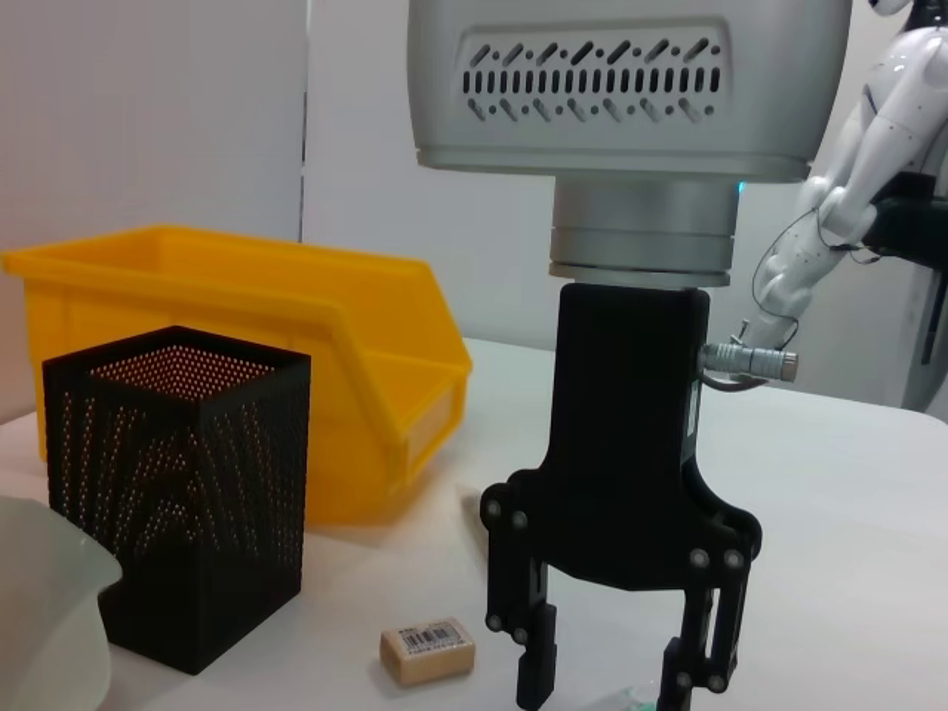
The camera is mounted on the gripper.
What length does the eraser at x=436, y=651 have in m? Round it.

approximately 0.04 m

How much distance separates the camera from the eraser at x=436, y=651 in m? Round it.

approximately 0.35 m

camera to the yellow bin at x=371, y=317 distance pls
Answer in m. Round it.

approximately 0.55 m

Any idea how wide the eraser at x=436, y=651 is in m? Round it.

approximately 0.02 m

